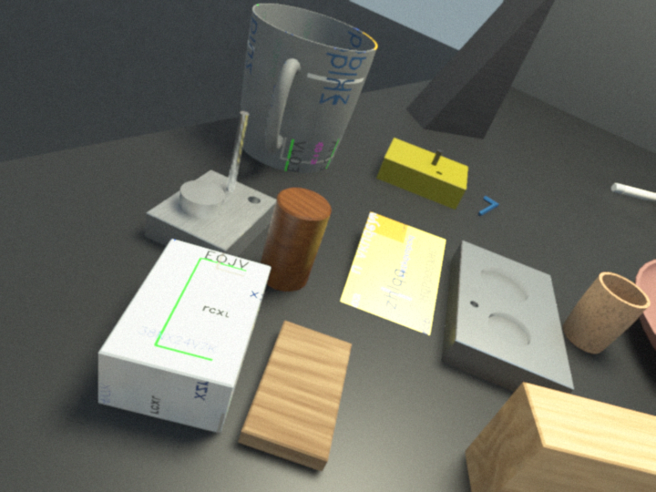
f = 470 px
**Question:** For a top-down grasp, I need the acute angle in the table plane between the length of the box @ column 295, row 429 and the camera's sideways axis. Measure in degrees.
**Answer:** 79

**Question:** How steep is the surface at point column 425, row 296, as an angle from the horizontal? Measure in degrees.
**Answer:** 13

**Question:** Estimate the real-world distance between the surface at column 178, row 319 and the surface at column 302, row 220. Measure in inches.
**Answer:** 3.3

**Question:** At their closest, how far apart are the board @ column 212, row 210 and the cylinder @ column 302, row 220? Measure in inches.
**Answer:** 0.6

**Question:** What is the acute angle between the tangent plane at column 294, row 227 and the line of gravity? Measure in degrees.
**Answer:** 0

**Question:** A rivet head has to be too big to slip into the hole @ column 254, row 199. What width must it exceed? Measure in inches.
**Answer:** 0.3

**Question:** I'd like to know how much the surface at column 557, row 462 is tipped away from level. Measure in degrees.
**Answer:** 90

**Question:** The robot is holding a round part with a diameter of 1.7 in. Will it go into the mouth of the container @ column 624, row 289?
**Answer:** no

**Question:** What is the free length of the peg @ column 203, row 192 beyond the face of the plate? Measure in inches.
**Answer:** 0.4

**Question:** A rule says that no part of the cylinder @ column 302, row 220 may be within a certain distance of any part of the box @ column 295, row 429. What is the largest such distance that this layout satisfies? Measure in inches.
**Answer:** 1.2

